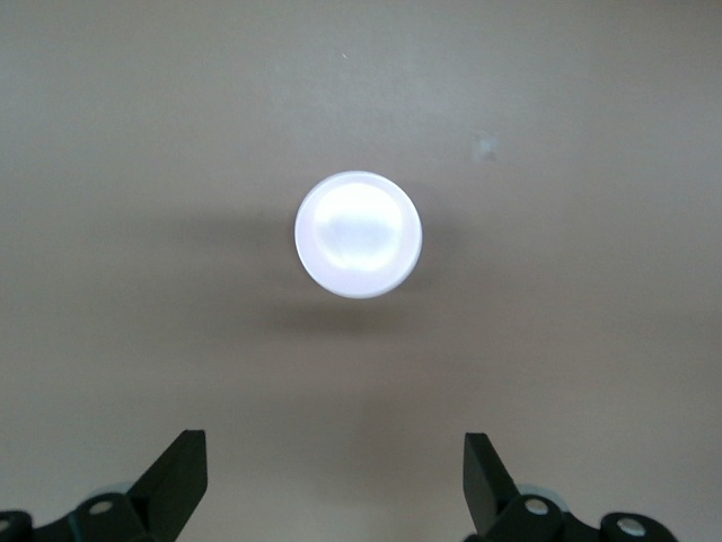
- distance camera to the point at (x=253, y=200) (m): 0.45
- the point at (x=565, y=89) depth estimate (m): 0.42
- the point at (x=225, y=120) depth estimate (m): 0.43
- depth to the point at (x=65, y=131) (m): 0.43
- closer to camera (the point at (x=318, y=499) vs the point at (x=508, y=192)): point at (x=508, y=192)
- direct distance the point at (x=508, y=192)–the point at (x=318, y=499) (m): 0.44
